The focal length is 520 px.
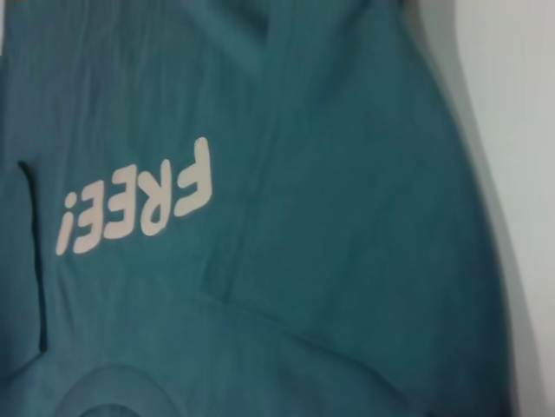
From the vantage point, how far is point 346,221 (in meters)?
0.250

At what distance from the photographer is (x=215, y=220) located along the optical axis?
31.2cm

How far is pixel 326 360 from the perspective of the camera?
24.0 centimetres

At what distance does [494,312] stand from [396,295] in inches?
1.55

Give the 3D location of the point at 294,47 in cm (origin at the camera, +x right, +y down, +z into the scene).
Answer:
(0.6, -8.7, 28.2)

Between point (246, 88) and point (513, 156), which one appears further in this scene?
point (246, 88)

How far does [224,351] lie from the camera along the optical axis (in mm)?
283

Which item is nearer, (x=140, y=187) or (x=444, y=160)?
(x=444, y=160)

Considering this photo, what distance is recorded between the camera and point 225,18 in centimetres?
35.0

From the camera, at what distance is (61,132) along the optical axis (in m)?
0.472

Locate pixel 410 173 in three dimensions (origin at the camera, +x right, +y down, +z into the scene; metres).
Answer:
(0.057, -0.017, 0.233)

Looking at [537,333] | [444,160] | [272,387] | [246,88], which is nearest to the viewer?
[537,333]

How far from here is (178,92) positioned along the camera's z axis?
369 millimetres

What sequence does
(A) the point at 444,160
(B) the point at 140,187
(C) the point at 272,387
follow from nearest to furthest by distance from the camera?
(A) the point at 444,160 → (C) the point at 272,387 → (B) the point at 140,187

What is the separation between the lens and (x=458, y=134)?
225mm

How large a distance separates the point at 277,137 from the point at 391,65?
77 millimetres

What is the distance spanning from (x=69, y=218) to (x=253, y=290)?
218mm

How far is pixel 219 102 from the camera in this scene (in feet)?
1.102

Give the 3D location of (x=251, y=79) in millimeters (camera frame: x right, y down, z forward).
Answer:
(-19, -80, 318)

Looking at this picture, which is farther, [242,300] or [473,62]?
[242,300]

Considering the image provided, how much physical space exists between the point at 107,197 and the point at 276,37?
0.186 m

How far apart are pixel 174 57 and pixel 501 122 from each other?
9.66 inches

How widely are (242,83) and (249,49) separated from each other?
0.069 feet
